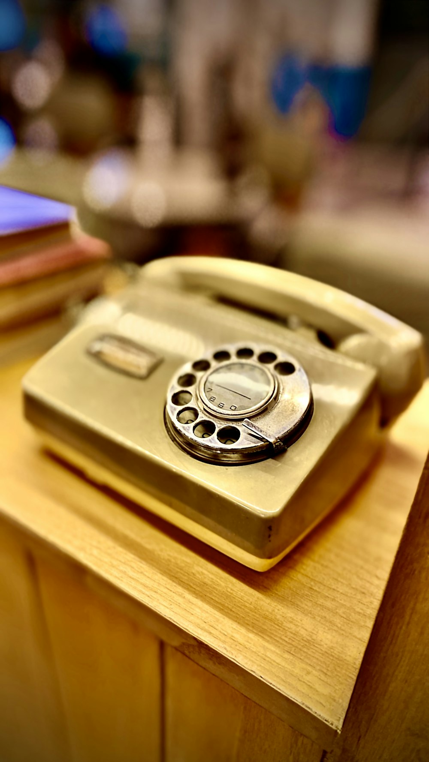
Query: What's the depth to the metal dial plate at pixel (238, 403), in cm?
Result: 36.0 centimetres
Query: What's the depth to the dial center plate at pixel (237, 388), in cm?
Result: 36.9 centimetres
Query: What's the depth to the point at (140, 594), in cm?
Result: 34.4 centimetres
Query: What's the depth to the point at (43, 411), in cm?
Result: 39.6 centimetres
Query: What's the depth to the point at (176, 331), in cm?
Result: 41.8 centimetres
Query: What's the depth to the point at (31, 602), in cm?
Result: 44.0 centimetres
